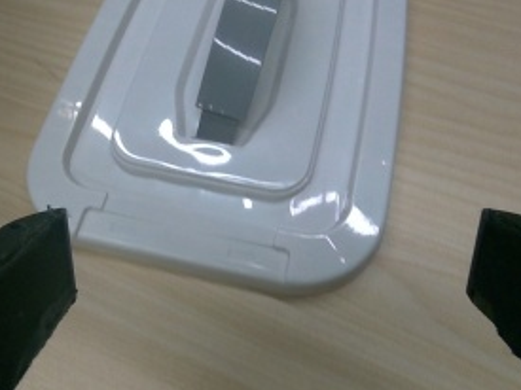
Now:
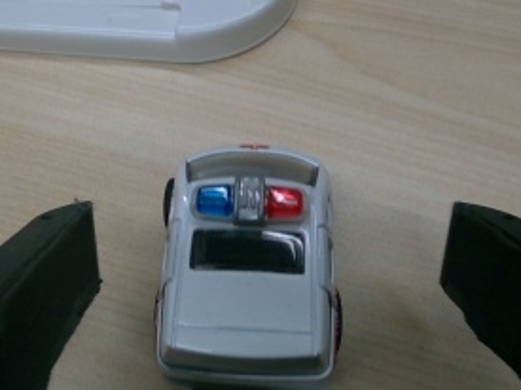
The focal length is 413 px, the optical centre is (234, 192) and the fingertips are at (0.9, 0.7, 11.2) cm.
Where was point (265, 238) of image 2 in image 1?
out of view
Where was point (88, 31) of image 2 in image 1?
[211, 264]
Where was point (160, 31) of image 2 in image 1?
[271, 271]
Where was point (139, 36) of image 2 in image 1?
[253, 275]
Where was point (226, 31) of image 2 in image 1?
[325, 282]
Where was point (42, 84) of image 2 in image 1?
[168, 299]
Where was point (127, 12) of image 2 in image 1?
[244, 248]
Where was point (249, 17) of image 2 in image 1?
[343, 273]
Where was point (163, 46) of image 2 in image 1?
[273, 284]
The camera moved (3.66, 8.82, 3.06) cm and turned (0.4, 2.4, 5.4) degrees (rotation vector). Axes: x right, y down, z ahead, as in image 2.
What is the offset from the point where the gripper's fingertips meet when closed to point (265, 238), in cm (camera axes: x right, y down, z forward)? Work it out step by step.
Same point in image 1: out of view, so can't triangulate
Depth: about 9.6 cm
Right of the camera = (x - centre x) * depth / focal length = (265 - 234) * 9.6 / 413 = 0.7 cm
Down from the camera = (y - centre y) * depth / focal length = (238 - 192) * 9.6 / 413 = 1.1 cm
Offset = (right, down, depth) - fingertips = (0.7, 1.1, 9.6) - (0.9, 0.7, 11.2) = (-0.2, 0.4, -1.6) cm
Would the fingertips close on that exact spot? yes
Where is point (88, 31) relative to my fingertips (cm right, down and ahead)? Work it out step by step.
Same point in image 1: (211, 264)
Lens distortion: small
Without the rotation = (211, 264) rotated by (-0.4, -2.4, -5.4) degrees = (201, 270)
Parallax in y = 270 - 31 = 239 px
Pixels from centre = 270 - 192 = 78 px
Depth = (focal length * move down - pixels from centre * move ahead) / parallax = (413 * 8.82 - 78 * 3.06) / 239 = (3642.66 - 238.68) / 239 = 3403.98 / 239 = 14.2 cm
Right of the camera = (x - centre x) * depth / focal length = (88 - 234) * 14.2 / 413 = -5.0 cm
Down from the camera = (y - centre y) * depth / focal length = (31 - 192) * 14.2 / 413 = -5.5 cm
Offset = (right, down, depth) - fingertips = (-5.0, -5.5, 14.2) - (0.9, 0.7, 11.2) = (-5.9, -6.2, 3.0) cm
Would the fingertips close on that exact spot? no
